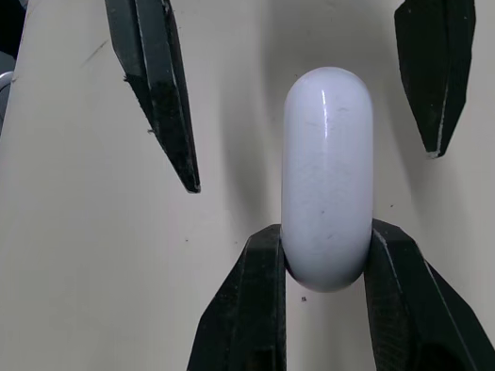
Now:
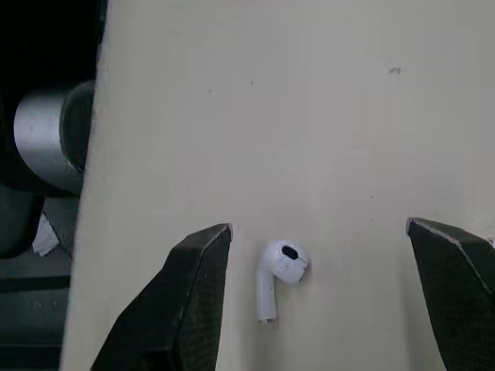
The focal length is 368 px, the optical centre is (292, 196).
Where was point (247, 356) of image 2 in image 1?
out of view
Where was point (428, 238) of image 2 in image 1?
on the gripper
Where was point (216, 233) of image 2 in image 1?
on the gripper
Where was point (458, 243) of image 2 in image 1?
on the gripper
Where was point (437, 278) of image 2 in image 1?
on the gripper
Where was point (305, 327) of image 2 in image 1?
out of view
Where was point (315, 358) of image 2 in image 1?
out of view
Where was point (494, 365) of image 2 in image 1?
on the gripper
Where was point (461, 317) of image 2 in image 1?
on the gripper
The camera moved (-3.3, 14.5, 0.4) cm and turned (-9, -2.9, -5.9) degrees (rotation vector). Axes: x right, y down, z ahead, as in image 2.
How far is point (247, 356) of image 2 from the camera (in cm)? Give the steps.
Match in image 1: out of view, so can't triangulate
Estimated depth ≈ 13.3 cm
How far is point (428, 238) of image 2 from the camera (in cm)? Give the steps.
Match in image 1: it moves with the camera, so can't triangulate
Estimated depth ≈ 9.2 cm
